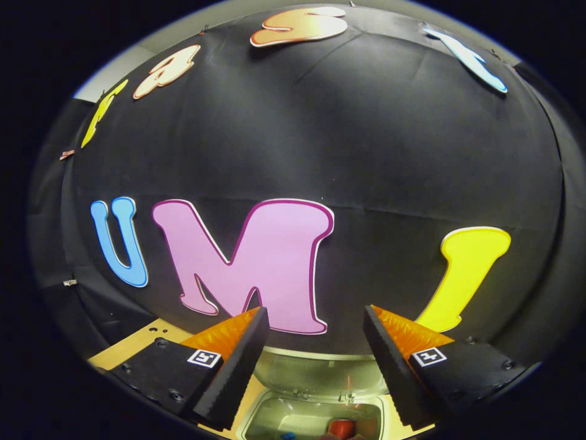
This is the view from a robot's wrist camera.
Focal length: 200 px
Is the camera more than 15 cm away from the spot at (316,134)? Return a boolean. True
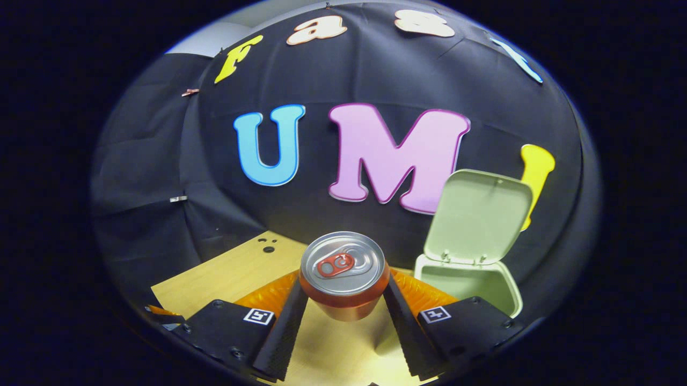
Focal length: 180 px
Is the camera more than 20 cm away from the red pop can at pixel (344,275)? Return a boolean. False
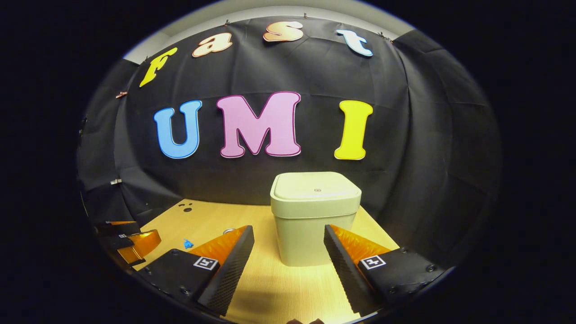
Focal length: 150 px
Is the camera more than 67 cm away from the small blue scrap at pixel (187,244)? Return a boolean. False
